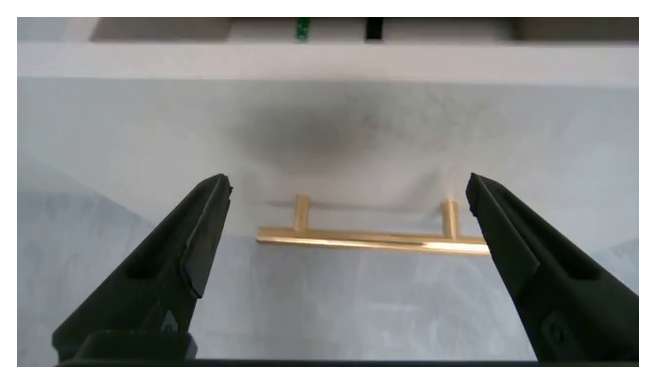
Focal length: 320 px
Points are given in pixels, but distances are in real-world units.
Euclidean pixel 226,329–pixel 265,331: 5.5cm
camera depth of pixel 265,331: 43.1cm
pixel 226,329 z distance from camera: 43.6cm
